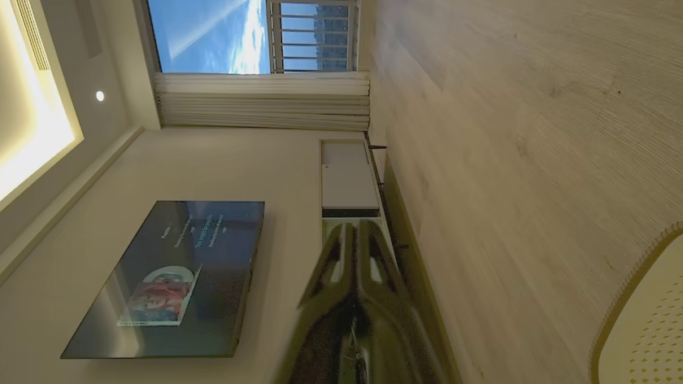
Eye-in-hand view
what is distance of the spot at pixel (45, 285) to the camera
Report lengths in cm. 225.6 centimeters
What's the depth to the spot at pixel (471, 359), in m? 1.443 meters
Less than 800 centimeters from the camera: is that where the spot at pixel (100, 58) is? yes
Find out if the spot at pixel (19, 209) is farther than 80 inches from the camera yes
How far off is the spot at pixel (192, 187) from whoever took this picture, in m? 3.133 meters
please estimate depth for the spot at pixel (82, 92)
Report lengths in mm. 3362 millimeters
